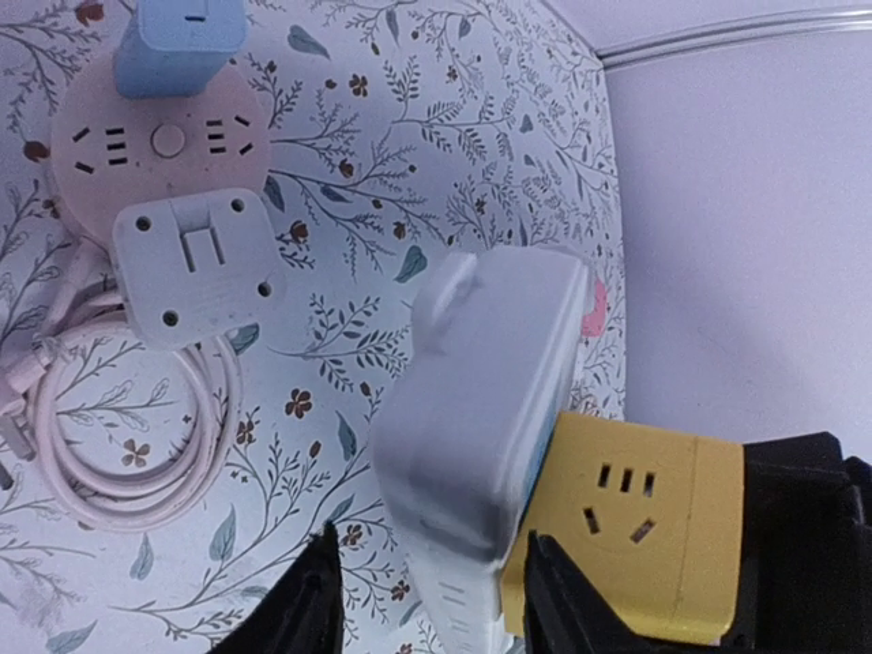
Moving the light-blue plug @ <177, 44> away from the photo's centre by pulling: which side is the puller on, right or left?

Left

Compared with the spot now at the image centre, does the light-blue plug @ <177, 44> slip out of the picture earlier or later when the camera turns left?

Later

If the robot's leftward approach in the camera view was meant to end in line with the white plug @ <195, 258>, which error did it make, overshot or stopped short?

Stopped short

